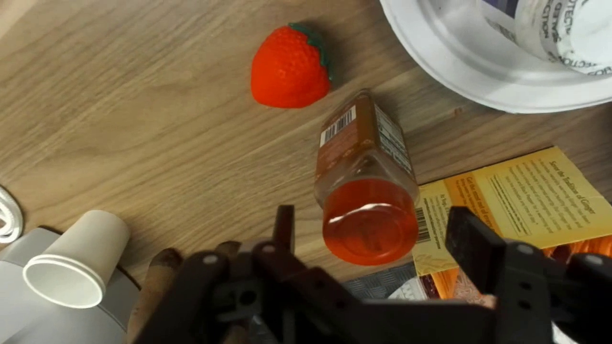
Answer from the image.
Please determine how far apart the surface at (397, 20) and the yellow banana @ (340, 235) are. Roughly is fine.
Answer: I can't find the yellow banana in this picture.
Say the depth of the red-capped spice bottle. Roughly is fine.
Answer: 17 cm
What's the spatial distance between the red-orange strawberry-shaped toy @ (289, 69) and the surface at (471, 24)? Roughly is fine.
Answer: 10 cm
